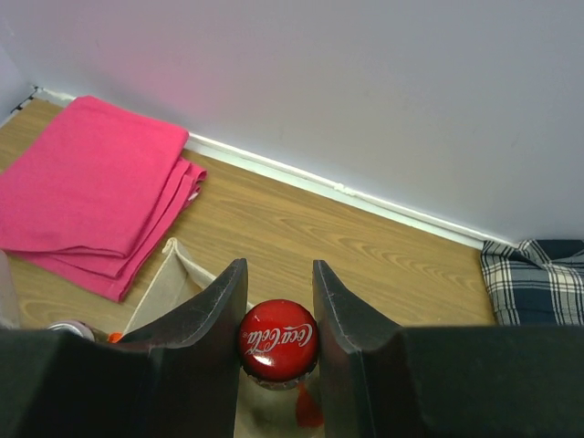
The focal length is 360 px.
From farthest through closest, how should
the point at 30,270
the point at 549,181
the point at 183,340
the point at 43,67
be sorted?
the point at 43,67 → the point at 30,270 → the point at 549,181 → the point at 183,340

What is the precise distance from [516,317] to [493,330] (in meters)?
0.50

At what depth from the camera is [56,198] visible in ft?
1.67

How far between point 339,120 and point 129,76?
34.7 centimetres

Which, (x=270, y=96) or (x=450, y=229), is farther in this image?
(x=450, y=229)

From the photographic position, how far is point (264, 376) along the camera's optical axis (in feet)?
0.35

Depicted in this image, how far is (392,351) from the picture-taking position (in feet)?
0.13

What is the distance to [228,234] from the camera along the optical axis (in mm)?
524

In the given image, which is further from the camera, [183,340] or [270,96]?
[270,96]

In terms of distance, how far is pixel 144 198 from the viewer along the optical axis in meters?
0.51

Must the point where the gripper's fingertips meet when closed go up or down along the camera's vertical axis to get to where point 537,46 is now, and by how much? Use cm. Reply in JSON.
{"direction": "up", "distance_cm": 17.9}

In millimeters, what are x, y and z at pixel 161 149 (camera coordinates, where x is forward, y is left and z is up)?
(565, 210, 113)

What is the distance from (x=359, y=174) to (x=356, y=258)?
0.430ft

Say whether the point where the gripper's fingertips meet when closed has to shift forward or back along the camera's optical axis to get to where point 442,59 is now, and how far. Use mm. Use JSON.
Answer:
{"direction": "forward", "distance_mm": 217}

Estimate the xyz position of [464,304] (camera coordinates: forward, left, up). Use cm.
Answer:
(48.8, -23.4, -11.4)

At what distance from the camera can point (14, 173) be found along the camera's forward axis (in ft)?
1.74

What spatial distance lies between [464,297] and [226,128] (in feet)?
1.44

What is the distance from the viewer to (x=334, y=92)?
1.472 feet

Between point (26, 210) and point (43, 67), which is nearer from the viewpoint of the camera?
point (26, 210)

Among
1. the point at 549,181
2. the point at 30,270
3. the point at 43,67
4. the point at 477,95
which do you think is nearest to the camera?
the point at 477,95

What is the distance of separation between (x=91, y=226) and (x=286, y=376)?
18.38 inches

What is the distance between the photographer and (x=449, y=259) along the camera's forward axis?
522 mm

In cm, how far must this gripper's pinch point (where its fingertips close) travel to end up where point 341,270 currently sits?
36.7

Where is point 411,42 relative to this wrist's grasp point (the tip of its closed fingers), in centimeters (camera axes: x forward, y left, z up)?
(21.3, -12.6, 20.2)

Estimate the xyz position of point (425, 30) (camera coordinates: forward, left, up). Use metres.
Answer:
(0.349, -0.129, 0.187)

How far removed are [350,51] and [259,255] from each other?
28.6 cm

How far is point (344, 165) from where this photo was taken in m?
0.55
